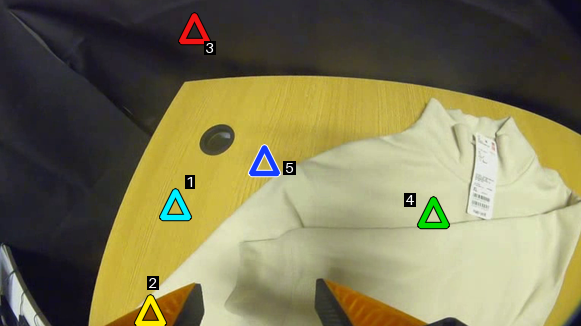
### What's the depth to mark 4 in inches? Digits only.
9

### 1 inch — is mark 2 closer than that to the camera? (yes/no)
no

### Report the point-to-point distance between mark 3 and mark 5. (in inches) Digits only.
11

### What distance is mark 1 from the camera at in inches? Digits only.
12

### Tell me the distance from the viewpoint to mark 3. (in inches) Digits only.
13

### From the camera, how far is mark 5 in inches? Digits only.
13

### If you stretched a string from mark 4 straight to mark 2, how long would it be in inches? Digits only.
11

